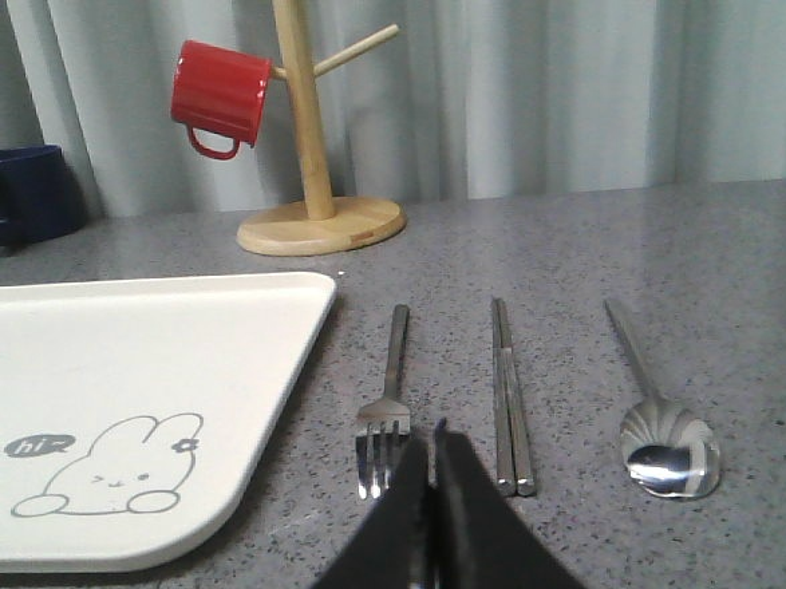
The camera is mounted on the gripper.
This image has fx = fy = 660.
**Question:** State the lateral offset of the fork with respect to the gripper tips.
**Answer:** 2.1cm to the left to line up with the fork.

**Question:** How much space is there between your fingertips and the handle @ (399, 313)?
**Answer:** About 29.5cm straight-line.

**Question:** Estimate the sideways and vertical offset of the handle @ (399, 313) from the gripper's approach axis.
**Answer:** To center the handle @ (399, 313) on the tool axis, the gripper moves 2.0cm to the left and 7.8cm down.

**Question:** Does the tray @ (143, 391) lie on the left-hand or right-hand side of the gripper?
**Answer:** Left, I think.

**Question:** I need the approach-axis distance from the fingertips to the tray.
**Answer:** 21.0cm ahead.

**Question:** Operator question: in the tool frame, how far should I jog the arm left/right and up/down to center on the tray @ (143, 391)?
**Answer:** In gripper coordinates, pointing the fingers straight at the tray @ (143, 391) calls for a shift of 15.1cm to the left and 9.2cm down.

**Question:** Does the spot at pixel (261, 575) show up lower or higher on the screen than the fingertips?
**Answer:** The spot at pixel (261, 575) is lower in the picture.

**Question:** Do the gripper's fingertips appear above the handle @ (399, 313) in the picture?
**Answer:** No.

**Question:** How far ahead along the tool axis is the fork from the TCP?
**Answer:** Roughly 15.0cm ahead of the tips.

